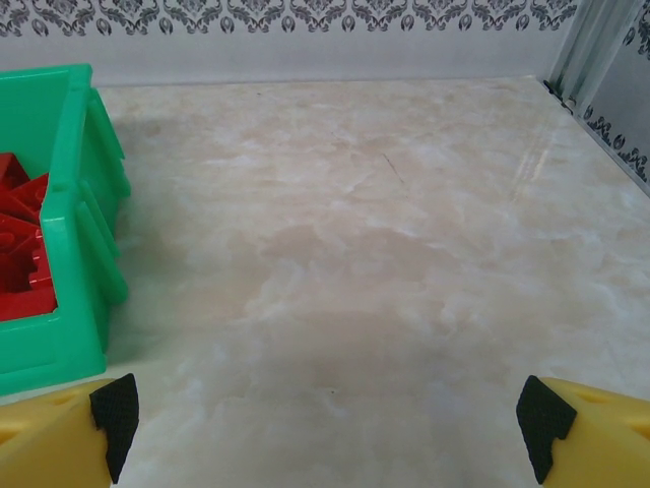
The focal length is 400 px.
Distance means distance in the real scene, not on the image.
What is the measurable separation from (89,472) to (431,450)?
13.5 cm

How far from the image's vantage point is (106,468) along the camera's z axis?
3.23 inches

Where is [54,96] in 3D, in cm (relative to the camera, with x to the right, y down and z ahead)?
(-15.9, -8.9, 23.1)

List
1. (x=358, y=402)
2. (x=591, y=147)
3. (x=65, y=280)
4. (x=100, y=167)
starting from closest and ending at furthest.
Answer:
(x=65, y=280) < (x=358, y=402) < (x=100, y=167) < (x=591, y=147)

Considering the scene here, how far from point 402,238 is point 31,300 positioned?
0.647 ft

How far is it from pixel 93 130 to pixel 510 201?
269mm

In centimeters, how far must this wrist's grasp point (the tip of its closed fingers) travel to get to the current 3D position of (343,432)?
9.1

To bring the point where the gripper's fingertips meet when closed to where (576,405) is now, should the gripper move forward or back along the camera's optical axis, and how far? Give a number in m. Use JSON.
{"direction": "back", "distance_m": 0.019}

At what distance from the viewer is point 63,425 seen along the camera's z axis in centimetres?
6.9

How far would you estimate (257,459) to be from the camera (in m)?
0.165

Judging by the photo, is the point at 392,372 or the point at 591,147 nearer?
the point at 392,372

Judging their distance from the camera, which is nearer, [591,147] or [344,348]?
[344,348]

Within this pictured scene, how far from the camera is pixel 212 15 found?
1.247 ft

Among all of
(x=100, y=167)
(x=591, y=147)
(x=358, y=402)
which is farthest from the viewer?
(x=591, y=147)

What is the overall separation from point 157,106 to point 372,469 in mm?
343

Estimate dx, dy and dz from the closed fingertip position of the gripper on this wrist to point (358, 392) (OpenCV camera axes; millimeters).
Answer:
(15, 32, 91)

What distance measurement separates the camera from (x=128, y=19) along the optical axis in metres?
0.377

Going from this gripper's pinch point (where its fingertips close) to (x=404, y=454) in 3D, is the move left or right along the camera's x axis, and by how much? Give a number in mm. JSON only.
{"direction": "right", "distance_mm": 33}

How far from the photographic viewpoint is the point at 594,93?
42.3cm

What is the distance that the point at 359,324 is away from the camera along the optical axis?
209 millimetres

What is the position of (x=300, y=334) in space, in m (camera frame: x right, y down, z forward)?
(-0.013, 0.044, 0.205)

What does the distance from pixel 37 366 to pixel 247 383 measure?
87mm

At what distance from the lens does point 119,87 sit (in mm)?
385

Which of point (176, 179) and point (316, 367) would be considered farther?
point (176, 179)

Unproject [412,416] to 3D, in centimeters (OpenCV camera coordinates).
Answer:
(3.9, 7.5, 17.8)

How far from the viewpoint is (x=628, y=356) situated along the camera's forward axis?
19.8 cm

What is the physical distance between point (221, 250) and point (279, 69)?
257 mm
